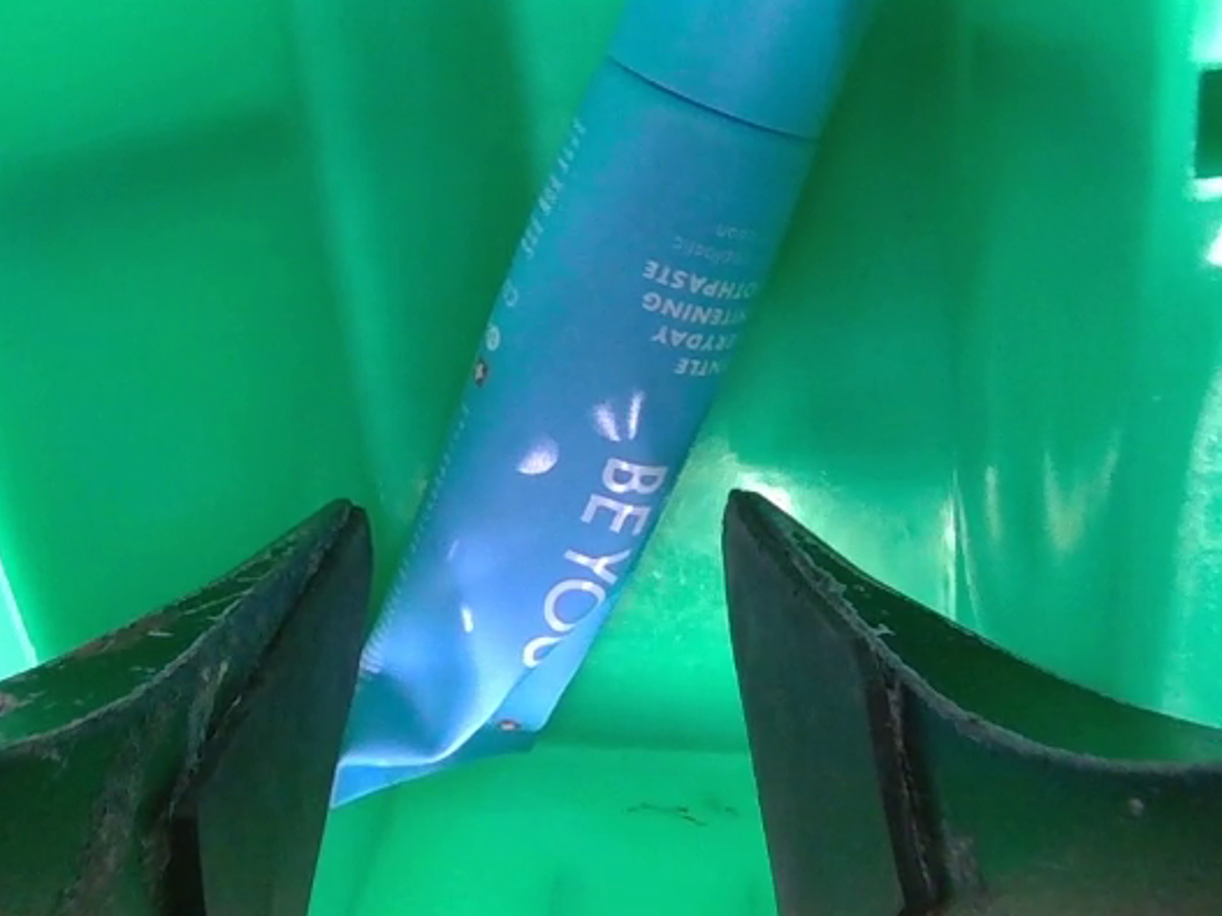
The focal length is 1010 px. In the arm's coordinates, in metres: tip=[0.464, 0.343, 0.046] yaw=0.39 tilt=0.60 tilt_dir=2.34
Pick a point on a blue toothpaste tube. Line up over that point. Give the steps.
Blue toothpaste tube: at (680, 165)
Going straight down, the gripper lands at: (542, 513)
Gap right in the picture ≈ 0.021 m
Gap up in the picture ≈ 0.054 m
Picture right, in the arm's axes = (cos(yaw), sin(yaw)) = (cos(0.39), sin(0.39)) = (0.925, 0.380)
Picture up, in the arm's axes = (-sin(yaw), cos(yaw)) = (-0.380, 0.925)
Move = gap right · picture right + gap up · picture up = 0.021 · (0.925, 0.380) + 0.054 · (-0.380, 0.925) = (-0.001, 0.058) m
Target = tip + move = (0.464, 0.343) + (-0.001, 0.058) = (0.463, 0.401) m
Length of the move = √((-0.001)² + 0.058²) = 0.058 m
Lined up before the move (within 0.02 m)? 0.058 ≥ 0.02, so no
